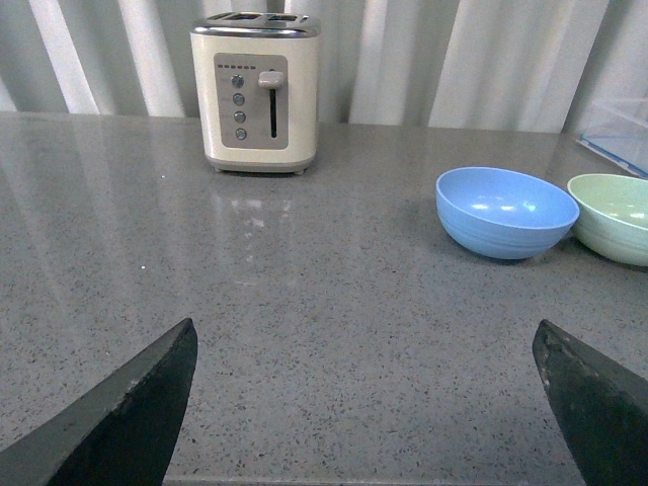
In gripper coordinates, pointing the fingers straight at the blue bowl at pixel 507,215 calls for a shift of 19.2 cm to the right and 11.8 cm down.
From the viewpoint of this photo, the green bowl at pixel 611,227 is 36.7 cm away.
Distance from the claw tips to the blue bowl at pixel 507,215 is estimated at 39.1 cm.
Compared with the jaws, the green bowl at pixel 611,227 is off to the right.
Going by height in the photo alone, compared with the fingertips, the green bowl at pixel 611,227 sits higher.
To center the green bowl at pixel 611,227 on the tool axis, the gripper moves 25.5 cm to the right and 9.7 cm down.
